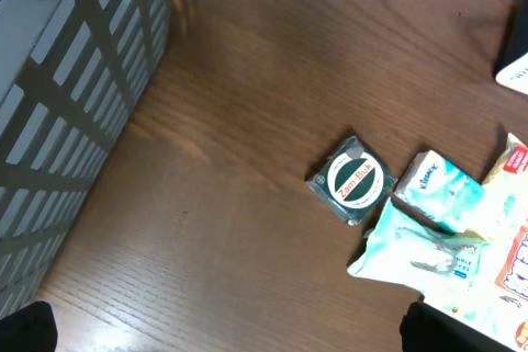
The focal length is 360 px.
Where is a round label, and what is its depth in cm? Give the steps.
Location: (356, 174)
Endpoints: (327, 180), (382, 180)
Size in the image = 382 − 327 = 55 px
Real size ≈ 5.4 cm
Distance = focal length × real size ÷ size in the image = 360 × 5.4 ÷ 55 = 35.3 cm
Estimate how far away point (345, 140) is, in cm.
35.6
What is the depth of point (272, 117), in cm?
36.1
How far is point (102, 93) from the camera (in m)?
0.192
